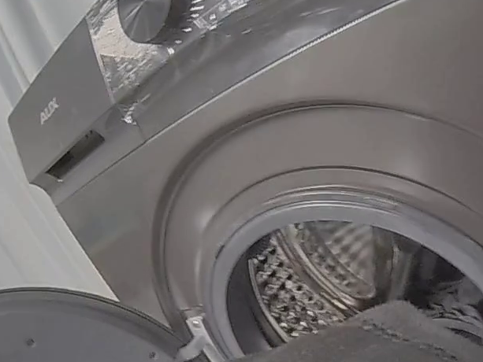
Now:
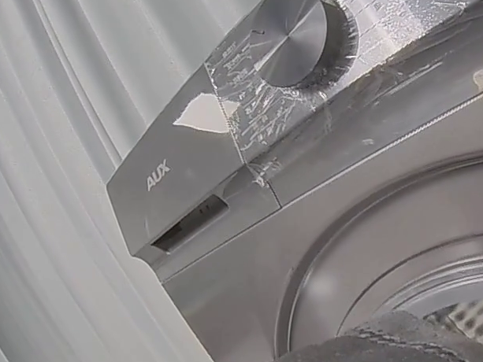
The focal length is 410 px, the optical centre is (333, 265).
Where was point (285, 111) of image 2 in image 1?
[144, 61]
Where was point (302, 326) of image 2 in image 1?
[173, 244]
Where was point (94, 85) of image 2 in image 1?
[9, 11]
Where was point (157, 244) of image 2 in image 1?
[50, 172]
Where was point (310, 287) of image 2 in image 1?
[174, 210]
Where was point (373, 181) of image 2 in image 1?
[213, 122]
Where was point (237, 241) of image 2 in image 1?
[114, 170]
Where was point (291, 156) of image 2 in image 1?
[151, 99]
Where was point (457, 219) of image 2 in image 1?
[281, 156]
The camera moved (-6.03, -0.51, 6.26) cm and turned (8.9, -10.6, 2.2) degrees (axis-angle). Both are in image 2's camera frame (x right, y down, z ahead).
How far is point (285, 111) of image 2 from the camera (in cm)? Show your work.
Same point in image 1: (144, 61)
Lens distortion: too large to triangulate
Depth ≈ 24.5 cm
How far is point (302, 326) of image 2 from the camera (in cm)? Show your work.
Same point in image 1: (173, 244)
Lens distortion: too large to triangulate
Depth ≈ 35.5 cm
